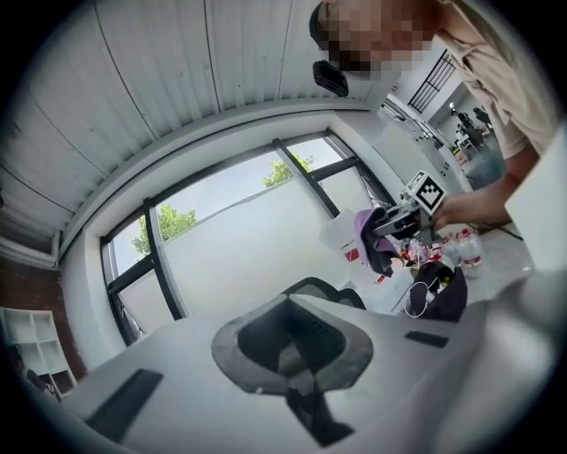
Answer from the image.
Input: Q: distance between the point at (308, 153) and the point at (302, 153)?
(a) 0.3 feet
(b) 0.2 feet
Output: a
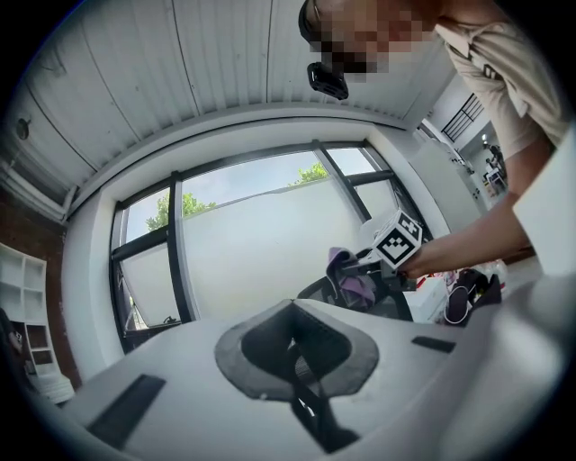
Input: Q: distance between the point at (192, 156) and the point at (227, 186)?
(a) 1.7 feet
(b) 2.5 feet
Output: a
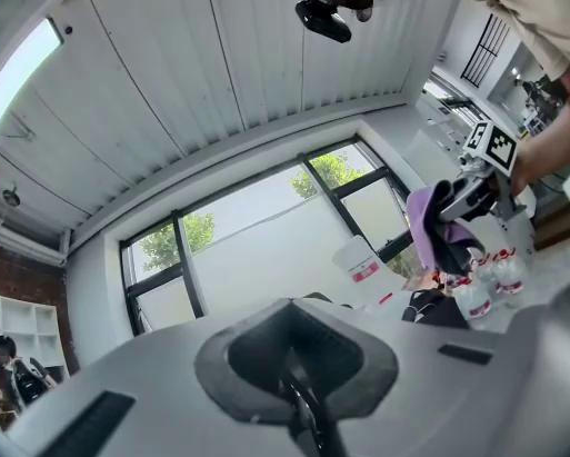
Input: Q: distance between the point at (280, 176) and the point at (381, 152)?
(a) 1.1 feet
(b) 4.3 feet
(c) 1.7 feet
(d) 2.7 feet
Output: b
